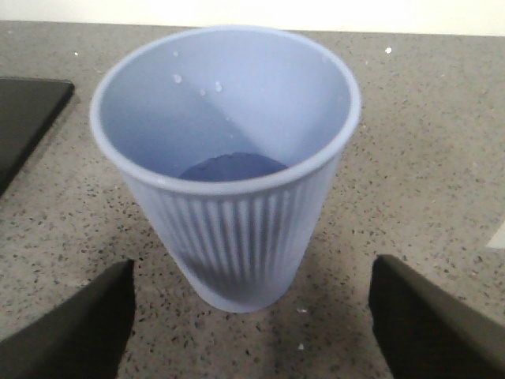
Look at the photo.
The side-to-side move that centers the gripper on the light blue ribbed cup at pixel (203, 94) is 0.021 meters left.
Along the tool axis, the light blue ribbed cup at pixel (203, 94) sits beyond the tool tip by 0.061 meters.
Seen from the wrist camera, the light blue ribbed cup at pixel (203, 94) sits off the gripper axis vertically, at 0.049 meters up.
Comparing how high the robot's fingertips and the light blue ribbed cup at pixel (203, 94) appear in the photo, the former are lower.
